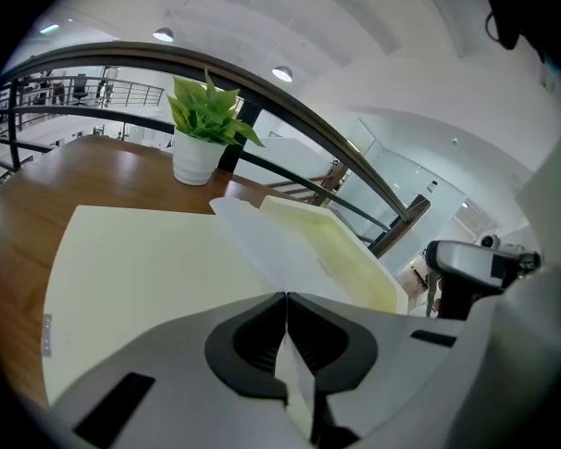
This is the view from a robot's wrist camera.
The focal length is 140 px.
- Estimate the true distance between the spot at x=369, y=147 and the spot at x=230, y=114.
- 4.29m.
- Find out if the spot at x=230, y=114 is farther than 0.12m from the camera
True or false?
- True.
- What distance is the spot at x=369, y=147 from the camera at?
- 3.12m.
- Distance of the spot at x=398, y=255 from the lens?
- 2.46m.
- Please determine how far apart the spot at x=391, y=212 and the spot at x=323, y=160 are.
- 2.03m.
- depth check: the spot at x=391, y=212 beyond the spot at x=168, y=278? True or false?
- True.
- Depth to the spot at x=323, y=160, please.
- 2.19m.
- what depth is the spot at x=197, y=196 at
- 0.24m.
